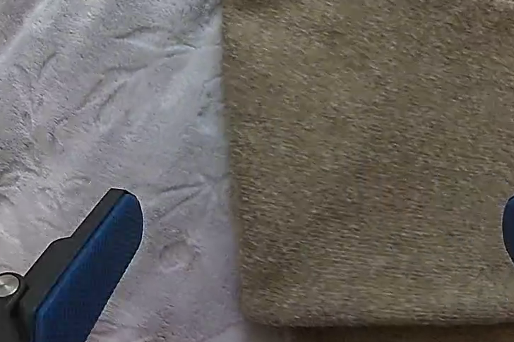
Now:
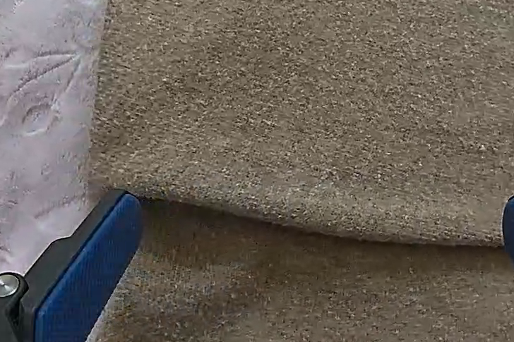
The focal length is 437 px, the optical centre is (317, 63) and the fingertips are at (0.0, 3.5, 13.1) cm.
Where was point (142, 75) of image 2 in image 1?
[289, 210]
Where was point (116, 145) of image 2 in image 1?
[274, 281]
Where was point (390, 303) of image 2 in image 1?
out of view
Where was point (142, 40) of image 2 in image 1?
[280, 172]
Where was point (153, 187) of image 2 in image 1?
[322, 318]
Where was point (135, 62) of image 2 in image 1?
[279, 196]
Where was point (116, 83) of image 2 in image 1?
[263, 220]
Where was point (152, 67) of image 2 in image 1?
[298, 200]
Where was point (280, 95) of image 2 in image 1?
[427, 204]
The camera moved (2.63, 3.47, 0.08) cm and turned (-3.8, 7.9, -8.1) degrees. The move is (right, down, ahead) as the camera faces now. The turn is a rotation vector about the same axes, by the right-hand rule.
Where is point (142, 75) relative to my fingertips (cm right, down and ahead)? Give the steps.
Match in image 1: (289, 210)
Lens distortion: small
Corrected for the turn = (289, 210) rotated by (3.8, -7.9, 8.1) degrees = (210, 172)
Shift in y = 172 - 75 = 97 px
Pixels from centre = 172 - 63 = 109 px
Depth = (focal length · move down - pixels from centre · move ahead) / shift = (437 · 3.47 - 109 · 0.08) / 97 = (1516.39 - 8.72) / 97 = 1507.67 / 97 = 15.5 cm
Right of the camera ≈ -6.7 cm
Down from the camera ≈ 0.5 cm
From the fingertips = (right, down, depth) - fingertips = (-6.7, 0.5, 15.5) - (0.0, 3.5, 13.1) = (-6.7, -3.0, 2.4) cm
Between the fingers? no
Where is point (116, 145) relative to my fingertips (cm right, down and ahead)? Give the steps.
Match in image 1: (274, 281)
Lens distortion: too large to triangulate
Depth by eye ≈ 14.2 cm
Right of the camera ≈ -7.2 cm
Down from the camera ≈ 2.9 cm
From the fingertips = (right, down, depth) - fingertips = (-7.2, 2.9, 14.2) - (0.0, 3.5, 13.1) = (-7.2, -0.6, 1.1) cm
Between the fingers? no
